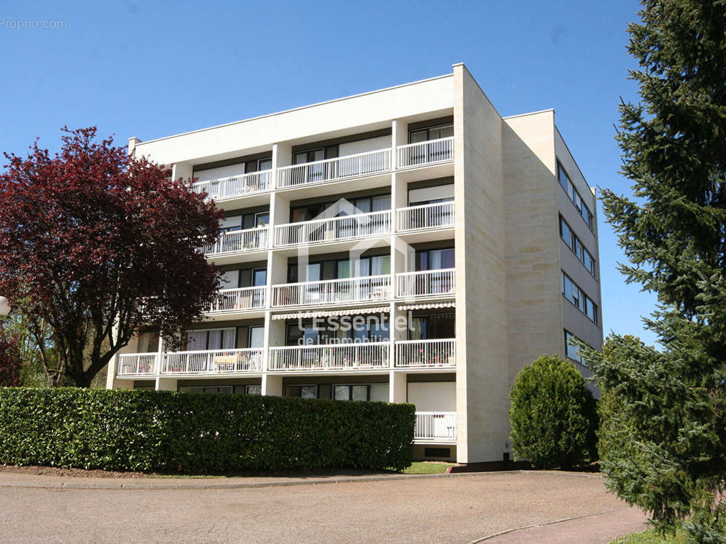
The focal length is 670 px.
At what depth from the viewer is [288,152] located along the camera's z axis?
32.3m

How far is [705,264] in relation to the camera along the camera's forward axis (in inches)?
315

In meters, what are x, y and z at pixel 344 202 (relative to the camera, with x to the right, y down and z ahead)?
(-0.85, -3.18, 30.77)

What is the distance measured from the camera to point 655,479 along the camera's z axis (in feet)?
25.0

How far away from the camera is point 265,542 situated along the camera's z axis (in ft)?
27.5

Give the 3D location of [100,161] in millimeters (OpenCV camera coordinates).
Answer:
(-7279, -3065, 18493)

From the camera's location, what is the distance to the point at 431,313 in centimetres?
2740

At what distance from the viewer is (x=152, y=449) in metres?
15.2

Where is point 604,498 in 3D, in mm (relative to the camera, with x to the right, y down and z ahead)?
(5138, 4812, 14301)

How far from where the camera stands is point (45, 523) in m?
9.25

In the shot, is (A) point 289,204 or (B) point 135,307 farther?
(A) point 289,204

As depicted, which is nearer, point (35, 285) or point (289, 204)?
point (35, 285)

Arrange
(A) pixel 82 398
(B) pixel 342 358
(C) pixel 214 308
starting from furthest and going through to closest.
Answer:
1. (B) pixel 342 358
2. (C) pixel 214 308
3. (A) pixel 82 398

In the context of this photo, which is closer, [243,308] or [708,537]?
[708,537]

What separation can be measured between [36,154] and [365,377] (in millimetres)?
15493

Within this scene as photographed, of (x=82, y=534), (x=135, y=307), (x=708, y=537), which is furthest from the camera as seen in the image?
(x=135, y=307)

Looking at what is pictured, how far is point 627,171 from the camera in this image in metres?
8.48

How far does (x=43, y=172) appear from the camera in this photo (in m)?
17.3

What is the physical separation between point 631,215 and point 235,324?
1010 inches

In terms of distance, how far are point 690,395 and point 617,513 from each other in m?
5.29

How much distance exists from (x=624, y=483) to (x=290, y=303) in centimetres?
2241

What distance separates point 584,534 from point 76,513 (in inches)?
297

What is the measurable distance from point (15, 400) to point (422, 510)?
34.7 ft
